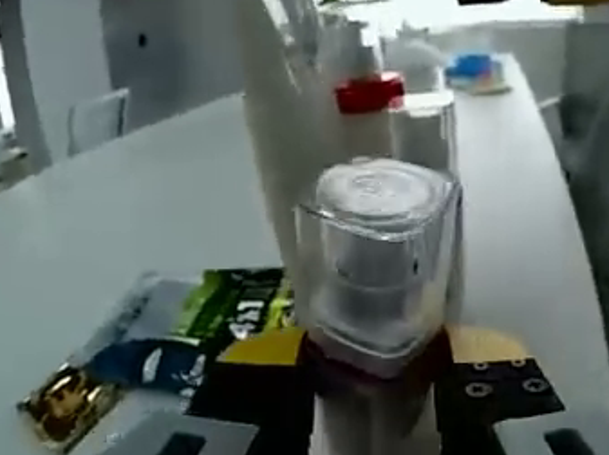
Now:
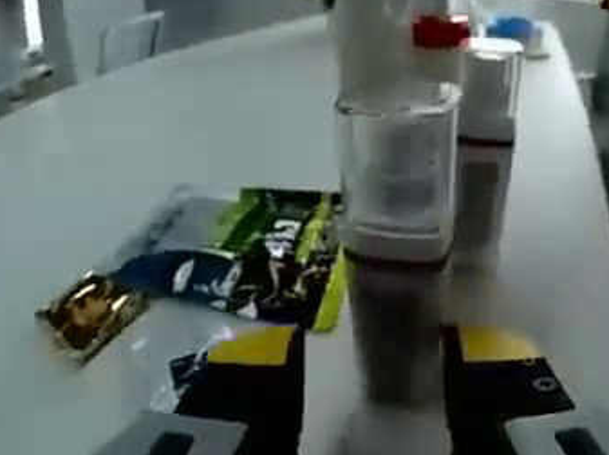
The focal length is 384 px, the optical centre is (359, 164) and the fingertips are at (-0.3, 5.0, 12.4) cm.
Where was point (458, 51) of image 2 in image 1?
[387, 113]
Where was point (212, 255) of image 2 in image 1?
[178, 343]
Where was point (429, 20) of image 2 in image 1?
[356, 83]
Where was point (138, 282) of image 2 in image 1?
[110, 373]
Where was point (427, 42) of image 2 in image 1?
[353, 107]
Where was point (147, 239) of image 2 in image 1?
[116, 329]
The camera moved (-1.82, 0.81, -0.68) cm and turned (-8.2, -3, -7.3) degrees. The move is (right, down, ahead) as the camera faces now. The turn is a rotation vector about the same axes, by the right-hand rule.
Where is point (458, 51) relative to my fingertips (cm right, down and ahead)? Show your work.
Match in image 1: (387, 113)
Lens distortion: too large to triangulate
Depth ≈ 16.0 cm
Right of the camera ≈ 4.3 cm
Down from the camera ≈ -5.0 cm
Offset = (right, down, depth) - fingertips = (4.3, -5.0, 16.0) - (-0.3, 5.0, 12.4) = (4.6, -10.0, 3.6) cm
Between the fingers? no
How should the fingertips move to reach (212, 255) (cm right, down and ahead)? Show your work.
Match in image 1: (178, 343)
Lens distortion: too large to triangulate
Depth ≈ 21.6 cm
Right of the camera ≈ -8.9 cm
Down from the camera ≈ 5.5 cm
Offset = (right, down, depth) - fingertips = (-8.9, 5.5, 21.6) - (-0.3, 5.0, 12.4) = (-8.6, 0.5, 9.2) cm
Between the fingers? no
